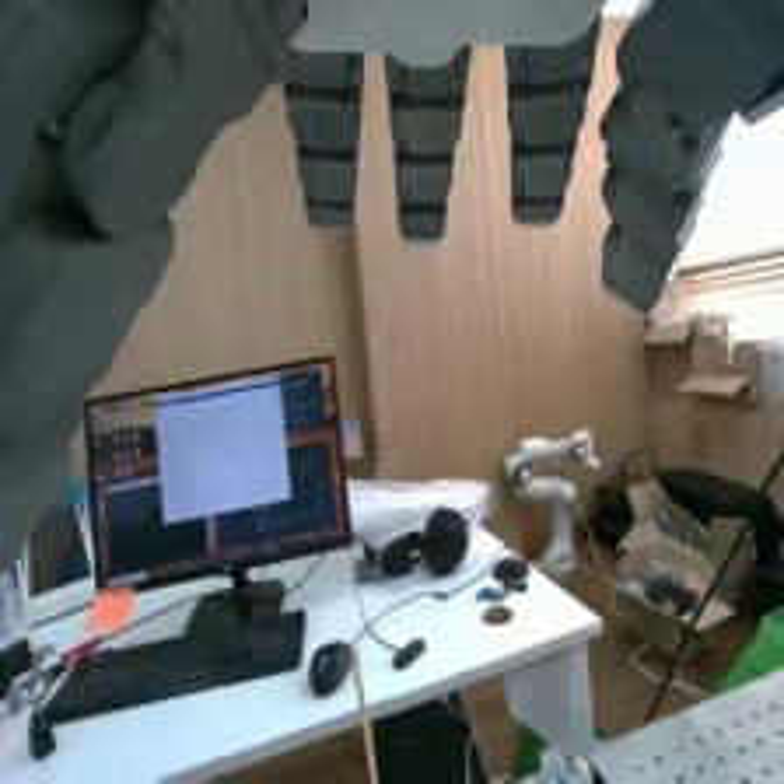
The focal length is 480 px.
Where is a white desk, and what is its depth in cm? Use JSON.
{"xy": [470, 638], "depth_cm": 83.9}
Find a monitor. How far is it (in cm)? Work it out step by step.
Location: (218, 474)
Endpoints: (93, 498), (341, 454)
Apparent size = √((341 − 93)² + (498 − 454)²) = 252 px
Actual size ≈ 53.0 cm
Depth = focal length × actual size ÷ apparent size = 480 × 53.0 ÷ 252 = 101.0 cm
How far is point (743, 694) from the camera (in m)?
0.536
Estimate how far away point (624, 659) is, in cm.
208.4
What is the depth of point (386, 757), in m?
1.058
